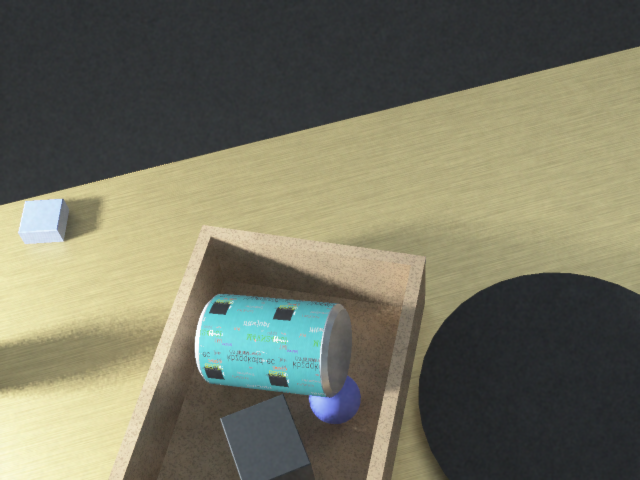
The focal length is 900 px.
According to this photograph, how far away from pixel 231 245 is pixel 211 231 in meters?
0.022

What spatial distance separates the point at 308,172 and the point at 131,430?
1.123ft

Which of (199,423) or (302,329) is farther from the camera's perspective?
(199,423)

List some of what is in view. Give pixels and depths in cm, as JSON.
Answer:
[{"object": "can", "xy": [274, 344], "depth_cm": 68.5}]

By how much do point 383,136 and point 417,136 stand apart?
0.035 meters

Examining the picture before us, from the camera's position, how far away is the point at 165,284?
85.7 cm

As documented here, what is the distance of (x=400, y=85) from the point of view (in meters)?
1.874

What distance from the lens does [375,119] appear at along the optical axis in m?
0.955

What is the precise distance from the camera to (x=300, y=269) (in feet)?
2.633

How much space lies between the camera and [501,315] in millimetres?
793

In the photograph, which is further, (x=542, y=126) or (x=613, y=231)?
(x=542, y=126)

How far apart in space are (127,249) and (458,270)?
0.323 metres

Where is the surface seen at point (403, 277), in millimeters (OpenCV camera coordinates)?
(72, 32, 774)

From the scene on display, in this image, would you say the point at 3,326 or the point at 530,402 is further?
the point at 3,326

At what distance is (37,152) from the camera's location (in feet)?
6.085

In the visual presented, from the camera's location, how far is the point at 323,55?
6.382 ft

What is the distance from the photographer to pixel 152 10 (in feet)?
6.826

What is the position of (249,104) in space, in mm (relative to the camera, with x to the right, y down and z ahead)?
(-148, -284, 1880)
